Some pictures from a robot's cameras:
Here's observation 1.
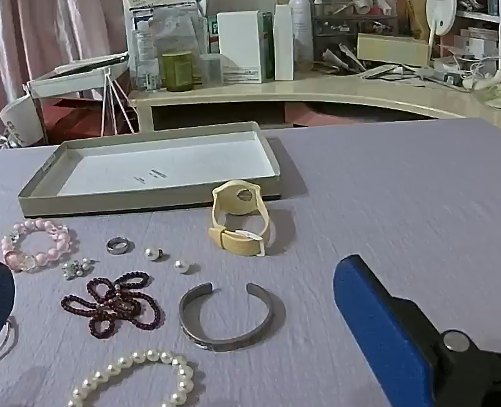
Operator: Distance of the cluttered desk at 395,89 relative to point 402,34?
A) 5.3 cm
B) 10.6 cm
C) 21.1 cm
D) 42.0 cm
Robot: D
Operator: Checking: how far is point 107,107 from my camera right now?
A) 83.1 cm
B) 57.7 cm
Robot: A
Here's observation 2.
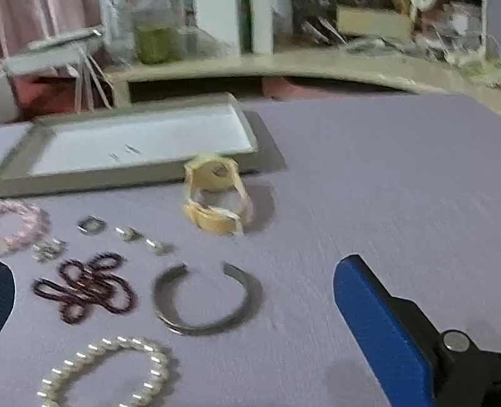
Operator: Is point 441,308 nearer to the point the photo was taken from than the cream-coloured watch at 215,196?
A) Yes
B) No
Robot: A
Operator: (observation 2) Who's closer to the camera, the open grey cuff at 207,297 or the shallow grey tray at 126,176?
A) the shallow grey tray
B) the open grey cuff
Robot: B
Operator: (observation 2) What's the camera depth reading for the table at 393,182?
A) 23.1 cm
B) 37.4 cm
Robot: B
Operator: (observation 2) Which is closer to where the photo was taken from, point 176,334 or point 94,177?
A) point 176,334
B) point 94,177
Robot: A
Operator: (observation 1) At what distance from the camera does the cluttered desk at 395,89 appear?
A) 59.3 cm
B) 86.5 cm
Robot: B
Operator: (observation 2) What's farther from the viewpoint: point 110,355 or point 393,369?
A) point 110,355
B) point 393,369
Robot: A
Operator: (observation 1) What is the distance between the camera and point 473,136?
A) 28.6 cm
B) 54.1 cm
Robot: B
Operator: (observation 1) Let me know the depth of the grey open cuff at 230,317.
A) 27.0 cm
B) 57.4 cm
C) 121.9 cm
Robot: A
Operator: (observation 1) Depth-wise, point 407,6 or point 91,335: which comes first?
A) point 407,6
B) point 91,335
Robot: B
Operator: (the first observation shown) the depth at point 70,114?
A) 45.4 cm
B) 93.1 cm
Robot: B
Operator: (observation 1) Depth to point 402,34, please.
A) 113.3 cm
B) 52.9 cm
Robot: A
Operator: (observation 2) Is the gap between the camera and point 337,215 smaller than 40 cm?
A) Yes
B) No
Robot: A
